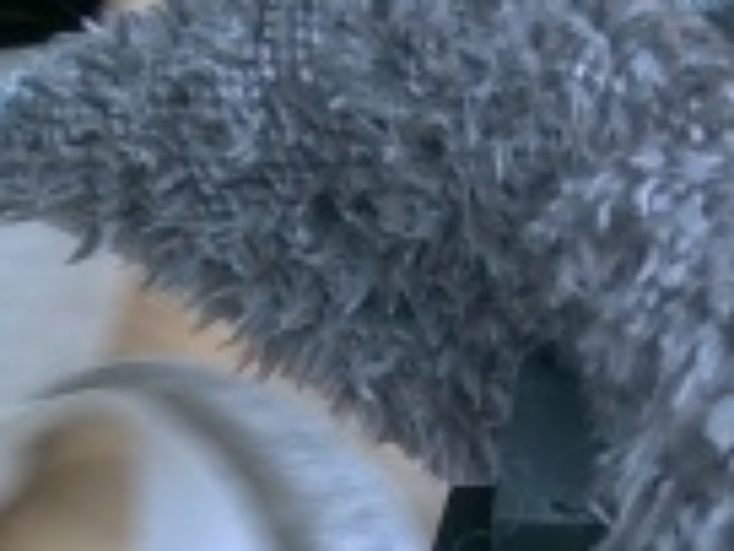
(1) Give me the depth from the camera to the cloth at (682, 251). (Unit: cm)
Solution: Roughly 8.6cm
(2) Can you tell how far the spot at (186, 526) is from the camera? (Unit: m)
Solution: Roughly 0.182m
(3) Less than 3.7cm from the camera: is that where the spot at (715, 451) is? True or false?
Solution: False
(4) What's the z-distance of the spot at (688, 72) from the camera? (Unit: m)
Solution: Roughly 0.099m
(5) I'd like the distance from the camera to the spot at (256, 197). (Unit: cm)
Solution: Roughly 11.6cm
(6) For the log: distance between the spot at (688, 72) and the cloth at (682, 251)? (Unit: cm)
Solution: Roughly 2.0cm
